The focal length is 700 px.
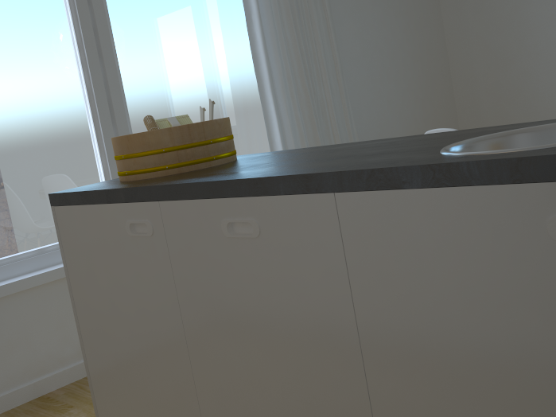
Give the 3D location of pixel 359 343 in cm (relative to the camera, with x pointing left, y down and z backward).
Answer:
(-16, 26, -139)

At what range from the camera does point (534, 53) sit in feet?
16.6

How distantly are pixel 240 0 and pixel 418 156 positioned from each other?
3.16 metres

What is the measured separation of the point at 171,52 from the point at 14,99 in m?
0.94

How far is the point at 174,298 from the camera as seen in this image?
71.9 inches

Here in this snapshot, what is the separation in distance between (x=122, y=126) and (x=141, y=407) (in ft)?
6.18

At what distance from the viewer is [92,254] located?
209 centimetres

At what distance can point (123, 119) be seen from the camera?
3.64 metres

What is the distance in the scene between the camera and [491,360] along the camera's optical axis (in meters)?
1.17

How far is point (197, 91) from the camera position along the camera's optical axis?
4.00 meters

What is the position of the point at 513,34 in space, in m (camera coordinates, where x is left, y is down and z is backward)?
(-1.76, -1.30, -5.15)

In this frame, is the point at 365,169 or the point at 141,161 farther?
the point at 141,161

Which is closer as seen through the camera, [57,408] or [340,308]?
[340,308]

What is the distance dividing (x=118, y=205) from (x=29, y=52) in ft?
5.75

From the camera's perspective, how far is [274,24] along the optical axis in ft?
13.6

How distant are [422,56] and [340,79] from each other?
43.0 inches

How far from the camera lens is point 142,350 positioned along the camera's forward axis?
2.00 meters

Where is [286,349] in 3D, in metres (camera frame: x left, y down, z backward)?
(-0.02, 0.31, -1.55)

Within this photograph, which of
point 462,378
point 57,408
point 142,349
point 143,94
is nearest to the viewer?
point 462,378

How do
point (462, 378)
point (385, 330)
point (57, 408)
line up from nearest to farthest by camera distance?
1. point (462, 378)
2. point (385, 330)
3. point (57, 408)

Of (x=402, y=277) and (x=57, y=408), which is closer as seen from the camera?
(x=402, y=277)

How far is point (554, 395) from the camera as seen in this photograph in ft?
3.62

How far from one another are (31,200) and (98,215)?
147 centimetres
